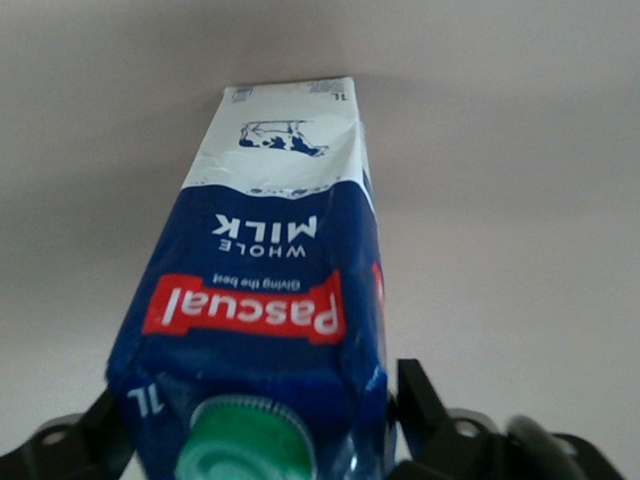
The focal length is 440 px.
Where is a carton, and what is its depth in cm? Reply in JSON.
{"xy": [266, 264], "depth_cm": 13.2}
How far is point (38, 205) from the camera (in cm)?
30.2
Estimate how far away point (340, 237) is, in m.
0.140
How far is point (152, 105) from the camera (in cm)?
26.4
